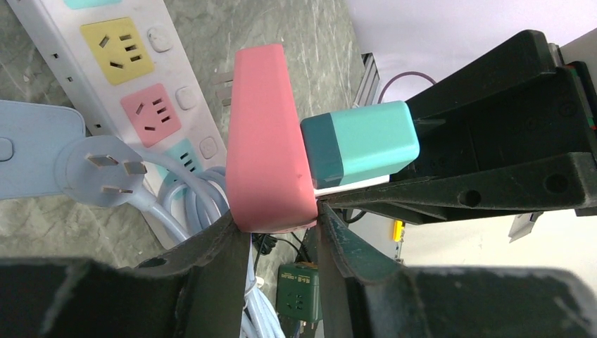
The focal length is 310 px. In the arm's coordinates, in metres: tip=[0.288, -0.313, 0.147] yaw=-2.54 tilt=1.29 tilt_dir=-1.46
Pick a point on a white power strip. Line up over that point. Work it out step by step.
White power strip: pixel (117, 60)
Where the gripper would land: (157, 205)
Gap right in the picture ≈ -0.037 m
Gap up in the picture ≈ 0.086 m
Picture right, in the arm's axes = (cos(yaw), sin(yaw)) = (cos(-2.54), sin(-2.54)) = (-0.824, -0.566)
Picture up, in the arm's axes = (-sin(yaw), cos(yaw)) = (0.566, -0.824)
Move = gap right * picture right + gap up * picture up = -0.037 * (-0.824, -0.566) + 0.086 * (0.566, -0.824) = (0.079, -0.050) m
New position = tip + move = (0.288, -0.313) + (0.079, -0.050) = (0.367, -0.363) m
Distance to move = sqrt(0.079^2 + (-0.050)^2) = 0.093 m
Lined up to begin with (within 0.02 m)? 0.093 >= 0.02, so no
